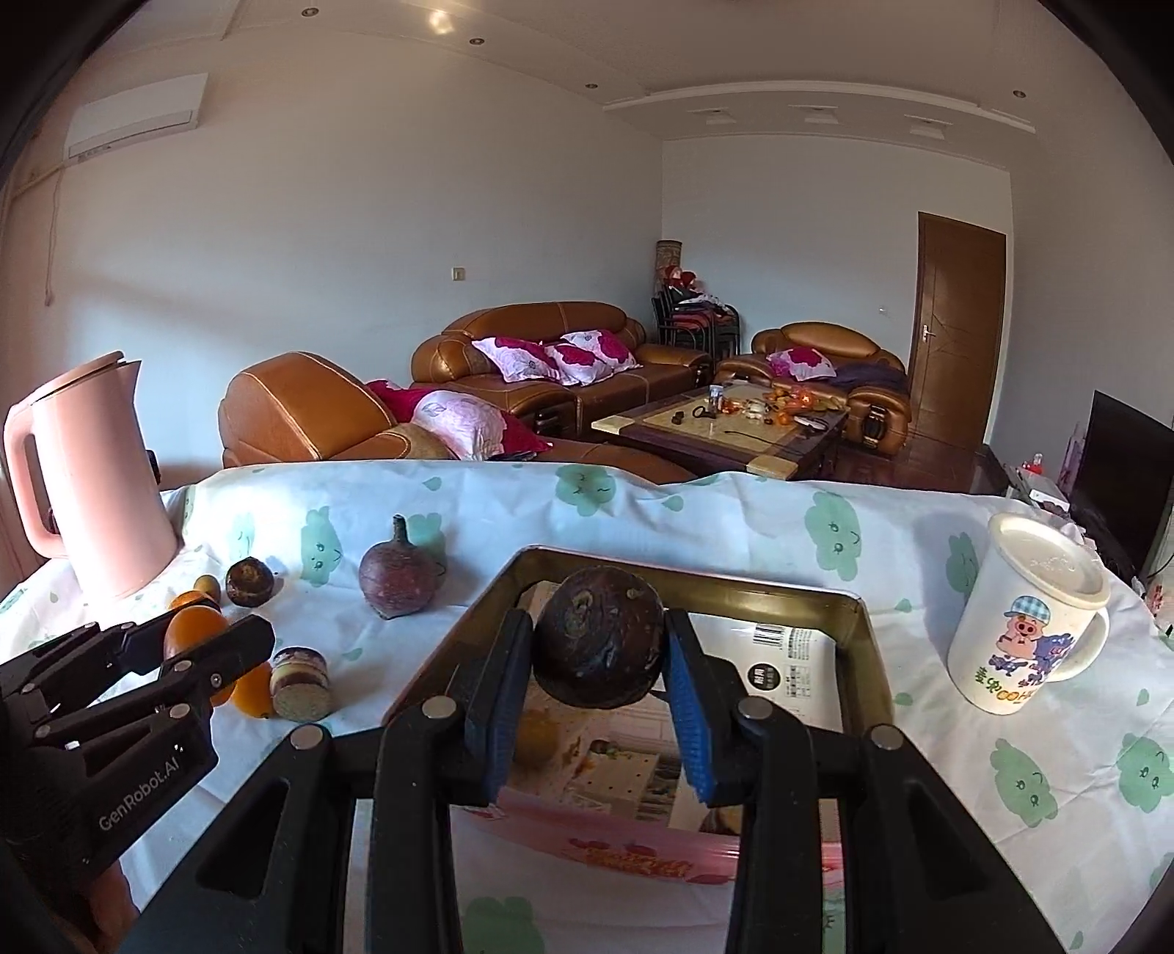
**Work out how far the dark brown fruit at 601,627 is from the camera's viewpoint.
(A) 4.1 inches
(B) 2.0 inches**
A

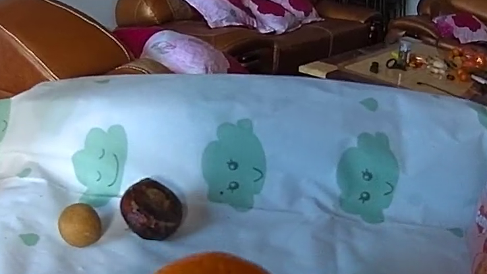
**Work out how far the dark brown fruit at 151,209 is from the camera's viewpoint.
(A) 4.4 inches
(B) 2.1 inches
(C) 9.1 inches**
C

